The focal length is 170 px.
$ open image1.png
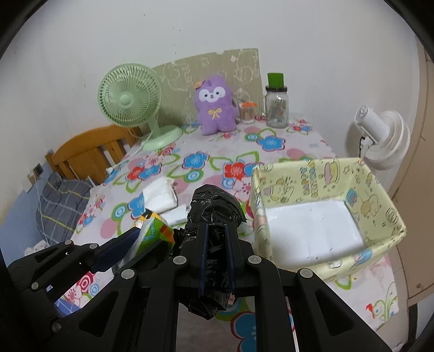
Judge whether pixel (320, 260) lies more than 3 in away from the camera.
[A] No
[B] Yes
[B]
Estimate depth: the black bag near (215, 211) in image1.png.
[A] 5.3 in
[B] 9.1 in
[A]
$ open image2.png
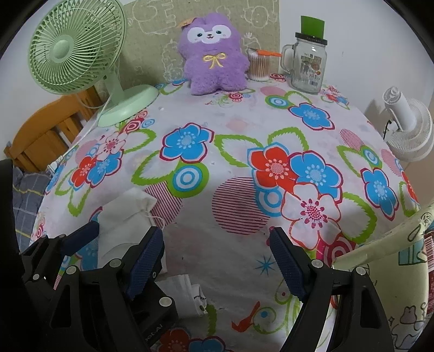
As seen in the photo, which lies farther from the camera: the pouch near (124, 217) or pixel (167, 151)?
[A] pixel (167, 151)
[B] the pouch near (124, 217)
[A]
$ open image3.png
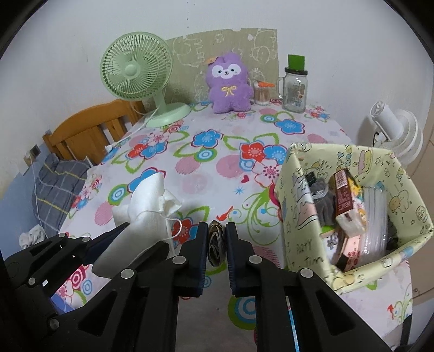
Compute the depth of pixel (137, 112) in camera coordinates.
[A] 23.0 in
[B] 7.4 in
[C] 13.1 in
[A]
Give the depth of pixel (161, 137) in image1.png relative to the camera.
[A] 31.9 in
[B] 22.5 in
[B]
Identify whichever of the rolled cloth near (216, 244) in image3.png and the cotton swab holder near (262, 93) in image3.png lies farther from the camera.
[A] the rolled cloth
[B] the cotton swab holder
[B]
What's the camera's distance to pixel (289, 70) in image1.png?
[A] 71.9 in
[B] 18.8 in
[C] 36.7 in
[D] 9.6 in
[B]
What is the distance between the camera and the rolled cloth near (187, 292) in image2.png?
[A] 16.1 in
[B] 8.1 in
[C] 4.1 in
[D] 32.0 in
[C]
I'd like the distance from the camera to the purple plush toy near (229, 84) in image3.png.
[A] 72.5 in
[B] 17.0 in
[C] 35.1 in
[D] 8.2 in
[B]
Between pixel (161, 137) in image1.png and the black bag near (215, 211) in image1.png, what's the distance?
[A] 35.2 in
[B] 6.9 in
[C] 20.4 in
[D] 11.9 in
[C]
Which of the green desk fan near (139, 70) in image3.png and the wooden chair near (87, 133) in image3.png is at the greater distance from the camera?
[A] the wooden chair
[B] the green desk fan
[A]
